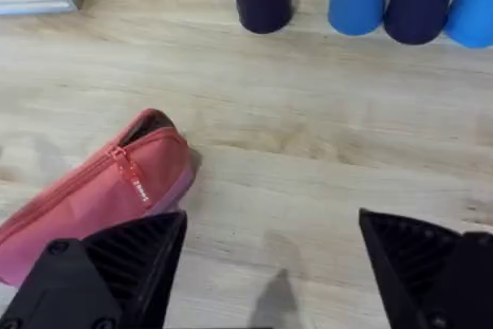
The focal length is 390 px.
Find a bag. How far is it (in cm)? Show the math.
Position in the image: (84, 206)
Endpoints: (2, 283), (184, 139)
Size in pixels = √((184 − 2)² + (283 − 139)²) = 232 px
Real size ≈ 22.5 cm
Distance from the camera = focal length × real size ÷ size in pixels = 390 × 22.5 ÷ 232 = 37.8 cm
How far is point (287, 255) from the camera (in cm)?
41.2
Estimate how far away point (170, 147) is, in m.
0.397
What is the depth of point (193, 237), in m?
0.430
